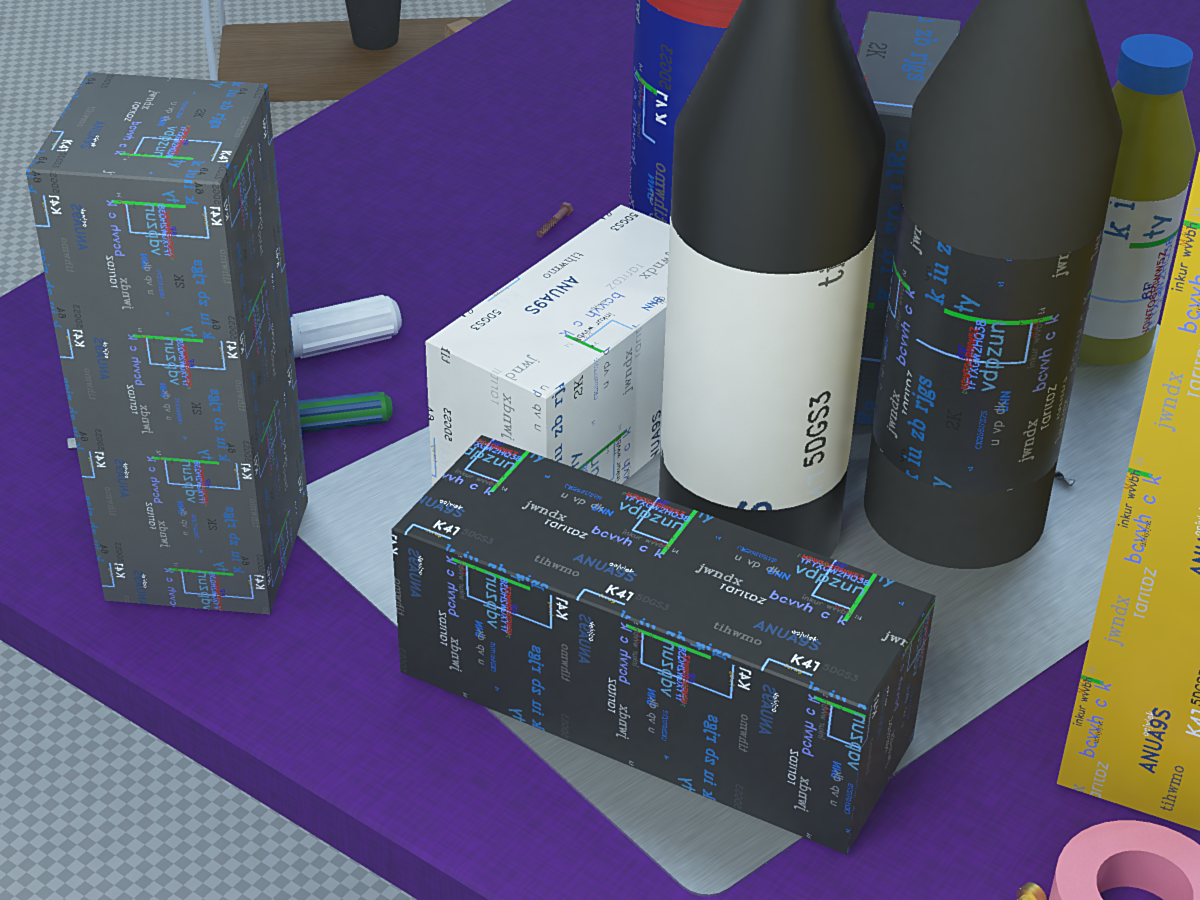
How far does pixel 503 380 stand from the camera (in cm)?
80.4

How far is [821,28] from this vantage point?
0.698 m

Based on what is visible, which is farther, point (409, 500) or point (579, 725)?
point (409, 500)

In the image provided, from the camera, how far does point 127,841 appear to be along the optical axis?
5.284 ft

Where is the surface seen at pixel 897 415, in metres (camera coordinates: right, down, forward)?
(0.117, -0.014, 0.810)

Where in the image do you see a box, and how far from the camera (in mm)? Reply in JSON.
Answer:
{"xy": [175, 335], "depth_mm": 726}

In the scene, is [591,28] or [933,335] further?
[591,28]

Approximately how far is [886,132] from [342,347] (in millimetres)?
278

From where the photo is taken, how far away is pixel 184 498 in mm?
774

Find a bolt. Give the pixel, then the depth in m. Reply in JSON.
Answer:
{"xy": [555, 219], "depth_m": 1.031}

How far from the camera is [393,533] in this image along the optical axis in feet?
2.426

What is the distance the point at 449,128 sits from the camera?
1.109 m

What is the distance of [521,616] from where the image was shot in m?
0.730

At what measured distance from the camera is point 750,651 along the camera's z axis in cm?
69.1

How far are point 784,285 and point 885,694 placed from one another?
151 millimetres

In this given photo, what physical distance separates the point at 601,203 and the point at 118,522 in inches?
14.14

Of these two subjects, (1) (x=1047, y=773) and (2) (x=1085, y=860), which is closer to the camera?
(2) (x=1085, y=860)

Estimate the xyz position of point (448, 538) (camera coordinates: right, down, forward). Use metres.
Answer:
(-0.054, 0.032, 0.734)

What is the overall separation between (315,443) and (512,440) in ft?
0.384
